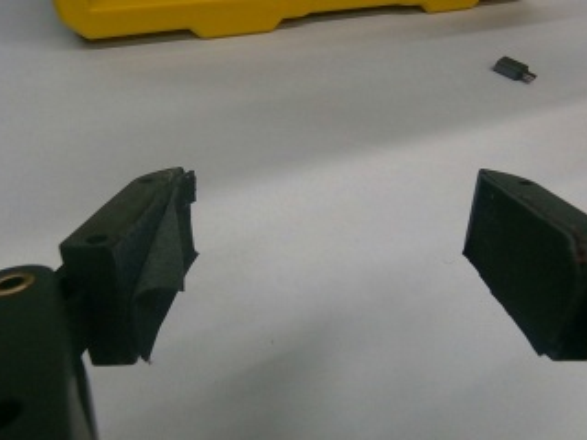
<question>Which one's nearer, the spot at (362, 143) or the spot at (538, 299)?</question>
<answer>The spot at (538, 299).</answer>
<question>What's the depth to the spot at (265, 356)?</question>
<answer>127 mm.</answer>
<question>Tell me the distance from the viewpoint to the spot at (57, 94).</question>
<answer>209 mm.</answer>
